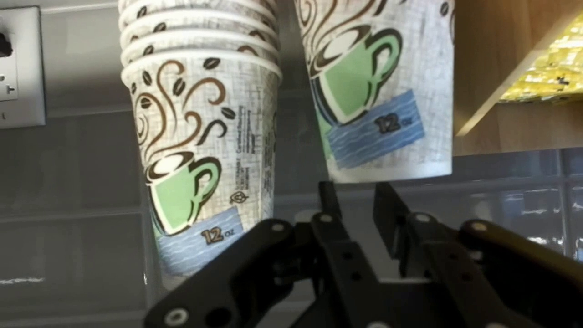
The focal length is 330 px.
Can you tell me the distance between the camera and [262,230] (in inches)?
4.63

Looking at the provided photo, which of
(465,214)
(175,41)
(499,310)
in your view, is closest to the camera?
(499,310)

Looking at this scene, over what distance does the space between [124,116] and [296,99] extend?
0.553ft

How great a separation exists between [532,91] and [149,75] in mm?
230

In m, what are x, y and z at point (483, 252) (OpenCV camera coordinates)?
(0.064, 0.030, 0.114)

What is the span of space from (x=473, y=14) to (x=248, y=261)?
18.5 centimetres

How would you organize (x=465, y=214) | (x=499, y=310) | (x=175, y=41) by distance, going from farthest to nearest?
(x=465, y=214) > (x=175, y=41) > (x=499, y=310)

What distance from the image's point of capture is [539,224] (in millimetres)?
313

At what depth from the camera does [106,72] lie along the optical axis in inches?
12.93

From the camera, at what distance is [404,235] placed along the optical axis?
12.7 cm

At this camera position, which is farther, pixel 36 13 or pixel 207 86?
pixel 36 13

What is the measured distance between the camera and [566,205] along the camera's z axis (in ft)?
1.03

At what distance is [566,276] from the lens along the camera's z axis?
9.5 centimetres

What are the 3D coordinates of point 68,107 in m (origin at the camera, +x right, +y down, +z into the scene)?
(-0.222, -0.057, 0.329)

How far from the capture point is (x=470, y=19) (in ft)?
0.63

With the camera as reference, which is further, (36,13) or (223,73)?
(36,13)

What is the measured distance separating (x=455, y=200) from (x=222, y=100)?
0.25m

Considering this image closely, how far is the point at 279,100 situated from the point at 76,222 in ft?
0.76

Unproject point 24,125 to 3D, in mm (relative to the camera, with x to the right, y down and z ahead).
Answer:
(-263, -39, 328)

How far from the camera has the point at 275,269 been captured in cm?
11.8

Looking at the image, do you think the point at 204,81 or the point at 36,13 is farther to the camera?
the point at 36,13

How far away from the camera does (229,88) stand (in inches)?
6.22

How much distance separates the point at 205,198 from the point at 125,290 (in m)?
0.24
